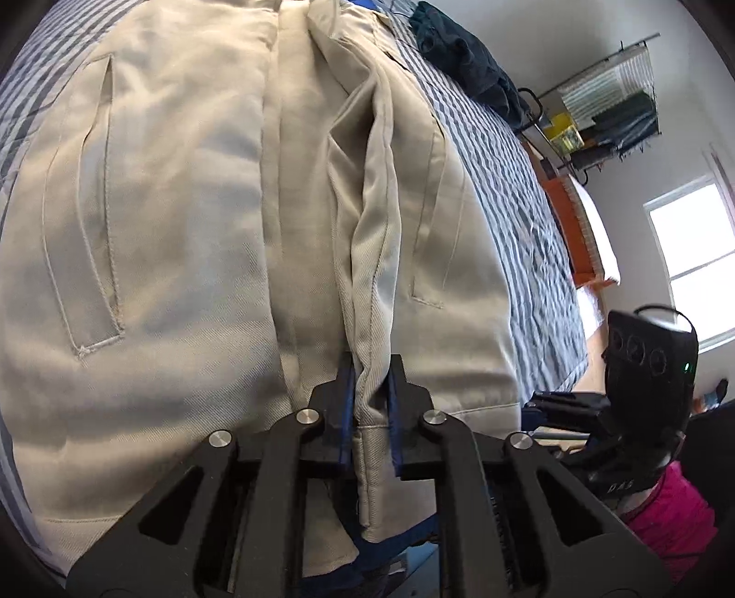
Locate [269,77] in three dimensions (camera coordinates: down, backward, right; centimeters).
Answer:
(-13.1, -12.9, -5.9)

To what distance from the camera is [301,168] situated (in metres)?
0.133

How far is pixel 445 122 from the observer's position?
0.915 ft

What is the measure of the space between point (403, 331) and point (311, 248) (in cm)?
6.6

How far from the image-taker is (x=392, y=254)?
123mm

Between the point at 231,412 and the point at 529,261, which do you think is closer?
the point at 231,412

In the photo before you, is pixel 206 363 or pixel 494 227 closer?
pixel 206 363

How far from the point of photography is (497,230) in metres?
0.265

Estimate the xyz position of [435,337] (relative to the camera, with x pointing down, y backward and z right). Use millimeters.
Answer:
(27, -158, 39)

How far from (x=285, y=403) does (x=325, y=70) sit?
221 mm

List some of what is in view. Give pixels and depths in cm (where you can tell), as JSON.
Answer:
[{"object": "large beige garment", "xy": [184, 230], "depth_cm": 8.4}, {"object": "wire wall rack", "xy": [607, 106]}, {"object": "bright window", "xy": [689, 239]}]

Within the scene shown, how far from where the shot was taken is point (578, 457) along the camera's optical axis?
0.131 metres

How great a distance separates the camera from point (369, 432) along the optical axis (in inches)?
3.78

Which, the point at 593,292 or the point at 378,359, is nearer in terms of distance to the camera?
the point at 378,359

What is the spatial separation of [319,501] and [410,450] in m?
0.056

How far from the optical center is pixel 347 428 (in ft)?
0.251

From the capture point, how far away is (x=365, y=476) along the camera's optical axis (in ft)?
0.300

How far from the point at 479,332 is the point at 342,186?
121 millimetres
